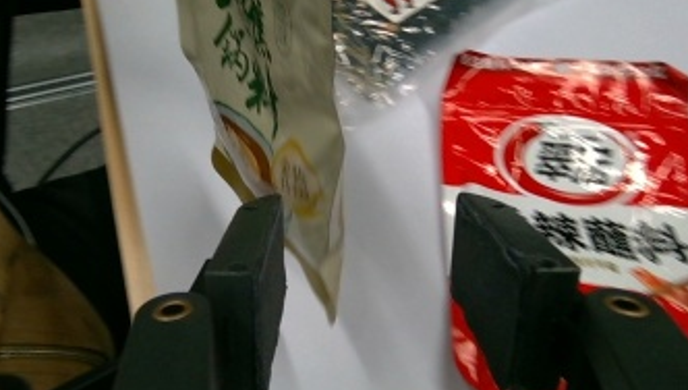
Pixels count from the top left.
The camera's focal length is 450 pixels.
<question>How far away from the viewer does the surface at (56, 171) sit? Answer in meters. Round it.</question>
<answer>1.07 m</answer>
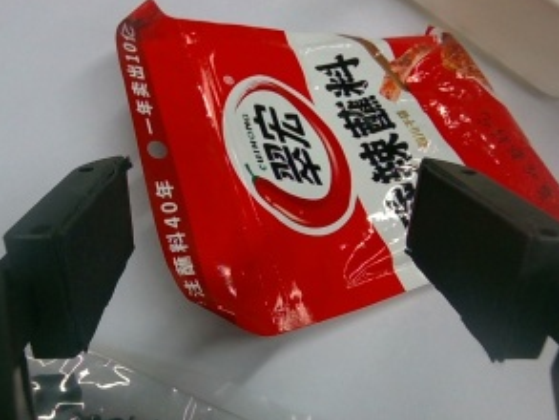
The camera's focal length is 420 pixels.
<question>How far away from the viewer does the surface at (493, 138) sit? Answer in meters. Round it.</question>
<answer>0.23 m</answer>
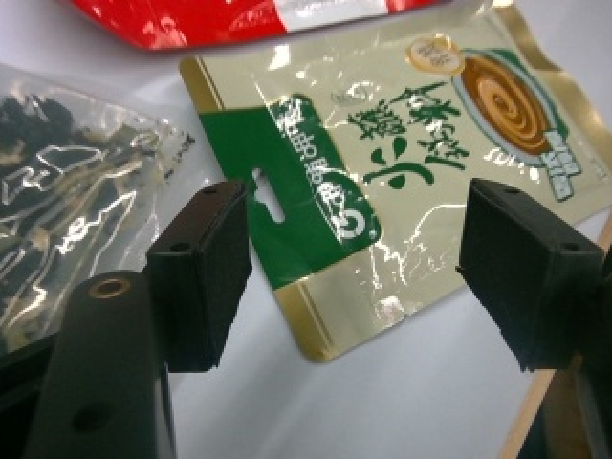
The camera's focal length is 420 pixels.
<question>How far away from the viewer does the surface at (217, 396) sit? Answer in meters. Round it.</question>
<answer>0.14 m</answer>
